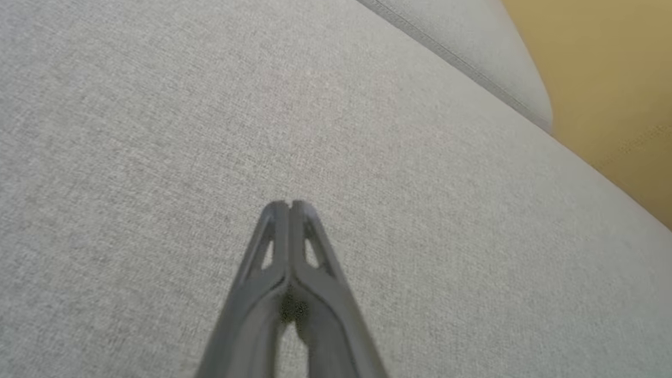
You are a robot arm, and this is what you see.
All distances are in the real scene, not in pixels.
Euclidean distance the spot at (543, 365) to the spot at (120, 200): 23.5 cm
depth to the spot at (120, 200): 15.2 cm
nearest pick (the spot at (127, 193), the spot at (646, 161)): The spot at (127, 193)
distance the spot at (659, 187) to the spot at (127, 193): 84.5 cm
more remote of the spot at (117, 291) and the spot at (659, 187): The spot at (659, 187)
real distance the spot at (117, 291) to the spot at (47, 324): 2.3 cm
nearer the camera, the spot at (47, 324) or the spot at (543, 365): The spot at (47, 324)
